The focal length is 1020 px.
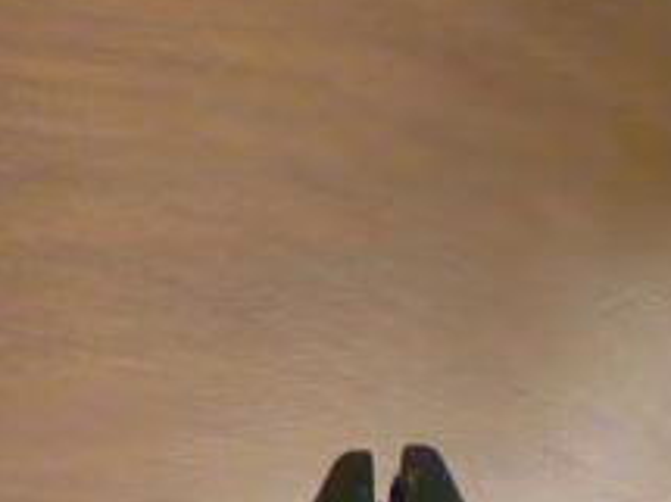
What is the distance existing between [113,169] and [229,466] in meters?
0.079

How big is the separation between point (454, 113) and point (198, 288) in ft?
0.272

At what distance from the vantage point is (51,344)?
0.242 m

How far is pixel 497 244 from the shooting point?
281 mm

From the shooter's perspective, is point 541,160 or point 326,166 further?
point 541,160

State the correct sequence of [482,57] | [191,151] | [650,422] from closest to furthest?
[191,151] < [482,57] < [650,422]

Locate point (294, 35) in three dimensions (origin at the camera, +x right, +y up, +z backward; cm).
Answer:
(-1.0, 5.5, -25.6)

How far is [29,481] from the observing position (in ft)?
0.798

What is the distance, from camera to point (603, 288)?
295mm

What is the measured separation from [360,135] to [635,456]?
0.422ft

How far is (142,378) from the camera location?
250 mm

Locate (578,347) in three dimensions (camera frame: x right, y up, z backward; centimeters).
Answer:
(7.1, -2.8, -29.3)

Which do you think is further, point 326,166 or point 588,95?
point 588,95

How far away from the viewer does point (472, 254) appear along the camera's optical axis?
0.278m

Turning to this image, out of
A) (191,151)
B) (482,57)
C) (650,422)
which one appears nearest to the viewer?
(191,151)

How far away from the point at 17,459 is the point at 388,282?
0.099 m

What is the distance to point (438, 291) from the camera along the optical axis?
0.276 meters

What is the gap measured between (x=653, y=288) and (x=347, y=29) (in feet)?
0.399

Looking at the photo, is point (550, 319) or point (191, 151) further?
point (550, 319)

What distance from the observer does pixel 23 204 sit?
23.7 centimetres

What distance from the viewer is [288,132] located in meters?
0.258

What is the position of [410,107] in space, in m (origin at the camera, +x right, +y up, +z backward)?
(0.020, 0.039, -0.269)

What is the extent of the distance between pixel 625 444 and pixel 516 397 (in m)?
0.041
